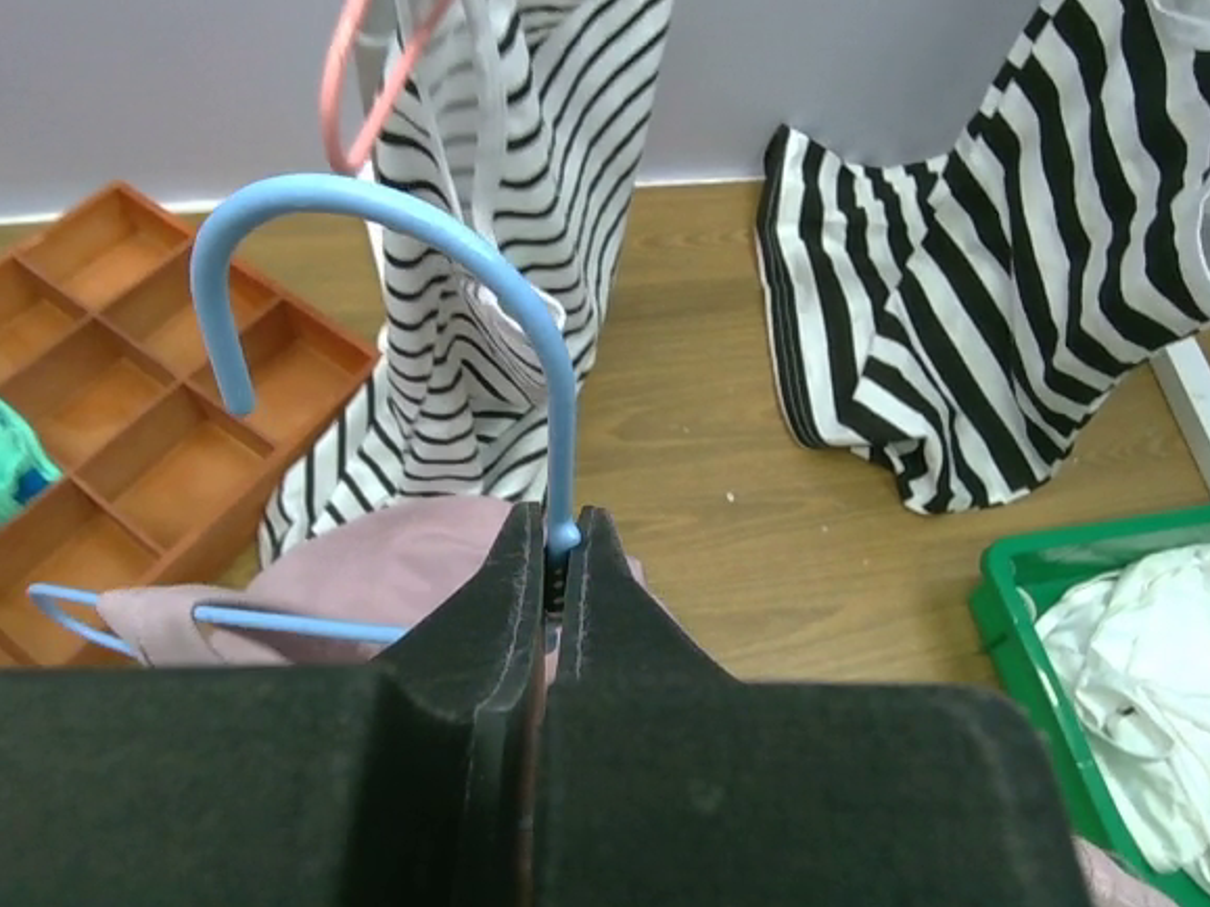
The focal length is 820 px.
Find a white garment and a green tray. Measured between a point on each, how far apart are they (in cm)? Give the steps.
White garment: pixel (1156, 644), depth ≈ 49.5 cm
Green tray: pixel (1037, 565), depth ≈ 49.5 cm
Gap in the image plane ≈ 8.9 cm
Depth gap = 49.5 − 49.5 = 0.0 cm
Total distance = √(gap in the image plane² + depth gap²) = √(8.9² + 0.0²) = 8.9 cm
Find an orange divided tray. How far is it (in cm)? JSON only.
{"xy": [80, 329], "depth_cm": 52.0}
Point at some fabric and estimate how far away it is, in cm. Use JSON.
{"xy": [962, 299], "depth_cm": 58.7}
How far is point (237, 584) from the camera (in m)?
0.489
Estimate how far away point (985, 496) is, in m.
0.554
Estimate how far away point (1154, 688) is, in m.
0.471
